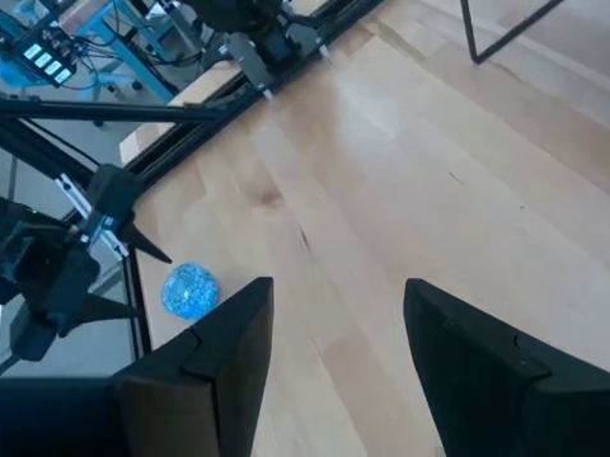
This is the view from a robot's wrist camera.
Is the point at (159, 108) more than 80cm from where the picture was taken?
No.
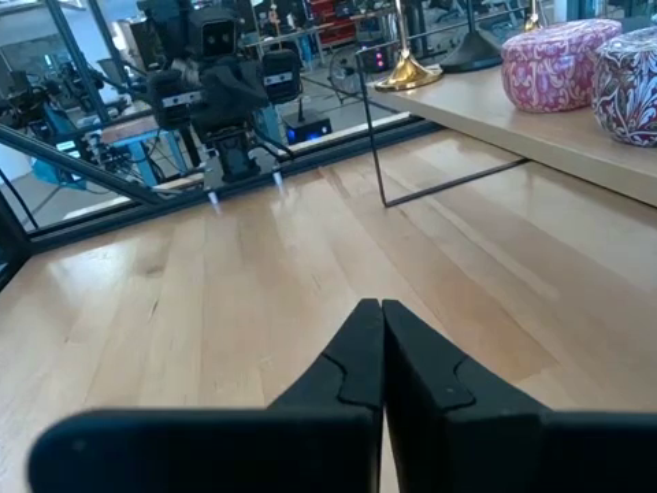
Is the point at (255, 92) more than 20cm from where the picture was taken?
Yes.
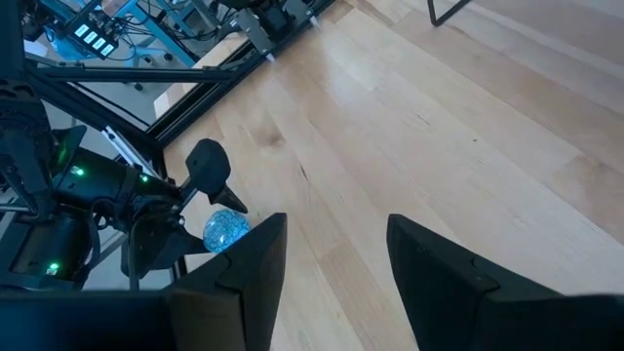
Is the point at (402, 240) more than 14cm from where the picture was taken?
No.
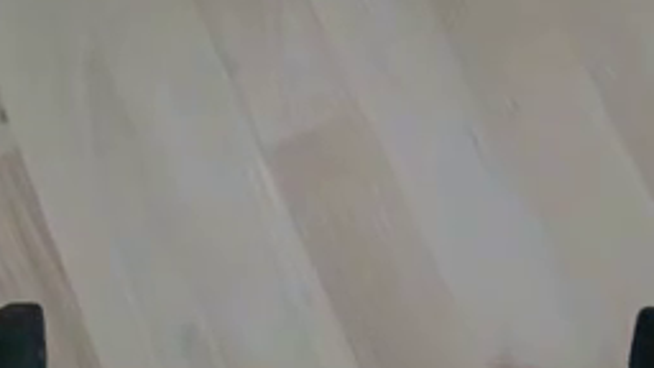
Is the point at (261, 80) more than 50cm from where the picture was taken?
No.
